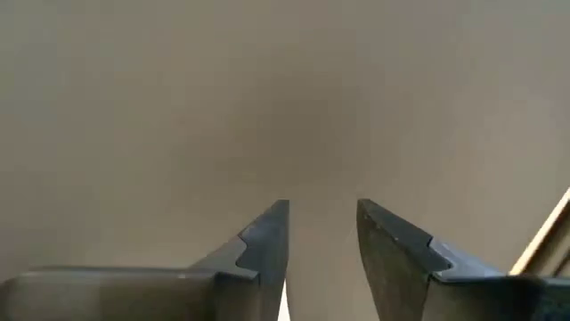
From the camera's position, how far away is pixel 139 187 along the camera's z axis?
155mm

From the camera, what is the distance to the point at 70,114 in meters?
0.14

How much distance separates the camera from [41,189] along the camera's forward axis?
0.494ft

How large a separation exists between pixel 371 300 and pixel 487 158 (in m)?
0.11

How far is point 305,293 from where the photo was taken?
0.18 m

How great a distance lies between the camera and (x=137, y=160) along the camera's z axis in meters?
0.15

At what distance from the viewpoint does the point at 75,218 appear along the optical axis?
0.16 metres

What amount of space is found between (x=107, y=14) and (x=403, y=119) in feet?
0.51

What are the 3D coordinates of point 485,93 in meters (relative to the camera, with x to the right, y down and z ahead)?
(0.109, -0.039, 0.157)

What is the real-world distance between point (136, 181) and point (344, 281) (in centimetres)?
13.6

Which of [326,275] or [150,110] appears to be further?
[326,275]

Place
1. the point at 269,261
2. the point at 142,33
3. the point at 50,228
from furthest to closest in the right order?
the point at 50,228 > the point at 142,33 > the point at 269,261

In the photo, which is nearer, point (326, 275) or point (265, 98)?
point (265, 98)

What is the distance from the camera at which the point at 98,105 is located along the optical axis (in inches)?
5.61

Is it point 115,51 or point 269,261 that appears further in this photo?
point 115,51

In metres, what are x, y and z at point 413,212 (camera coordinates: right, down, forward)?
(0.076, 0.030, 0.172)

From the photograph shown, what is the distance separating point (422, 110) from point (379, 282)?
10.9cm

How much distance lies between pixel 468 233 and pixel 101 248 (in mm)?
220

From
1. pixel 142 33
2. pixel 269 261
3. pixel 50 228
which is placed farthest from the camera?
pixel 50 228

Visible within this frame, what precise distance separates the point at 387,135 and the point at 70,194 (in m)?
0.17

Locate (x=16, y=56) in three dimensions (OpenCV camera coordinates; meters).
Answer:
(-0.127, -0.050, 0.134)

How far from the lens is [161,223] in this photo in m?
0.16

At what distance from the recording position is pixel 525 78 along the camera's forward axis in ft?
0.52
